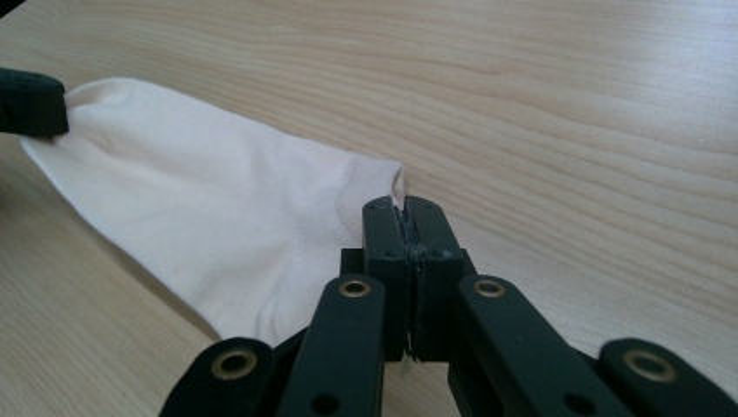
Depth to the point at [239, 139], please.

about 18.7 cm

Which lies at a shorter distance from the camera: the point at [242, 198] or the point at [441, 344]?

the point at [441, 344]

What's the depth to the point at [493, 112]?

about 17.7 cm

For this image, determine the depth of the point at [556, 285].

about 13.1 cm

How far back is the point at [241, 165] relative to the point at [476, 304], as seen by the camera?

about 11.2 cm

Measure the point at [241, 165] to the point at [239, 139], straight line.

about 1.5 cm

Measure the point at [242, 198] to the point at [476, 304], straight line.

about 13.3 cm

